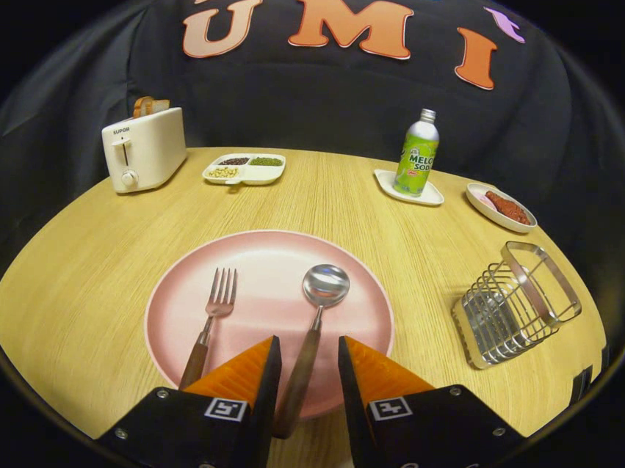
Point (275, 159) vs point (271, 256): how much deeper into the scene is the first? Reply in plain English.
The distance from the camera to point (275, 159) exceeds that to point (271, 256) by 25.8cm.
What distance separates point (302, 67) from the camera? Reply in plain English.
The estimated depth of point (302, 67) from the camera is 53.1cm.
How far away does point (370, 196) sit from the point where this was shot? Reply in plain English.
Point (370, 196) is at a depth of 42.3cm.
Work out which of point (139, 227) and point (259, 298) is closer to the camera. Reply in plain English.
Between point (139, 227) and point (259, 298), the lens is nearest to point (259, 298).
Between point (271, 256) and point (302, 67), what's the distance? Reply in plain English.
Measured in 3D, the distance from point (271, 256) to point (302, 67) is 64.6cm.
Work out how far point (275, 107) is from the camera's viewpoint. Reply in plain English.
The distance from the camera to point (275, 107) is 62.4cm.
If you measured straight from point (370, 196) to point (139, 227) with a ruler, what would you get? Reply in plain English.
Point (370, 196) and point (139, 227) sit about 38.7cm from each other.
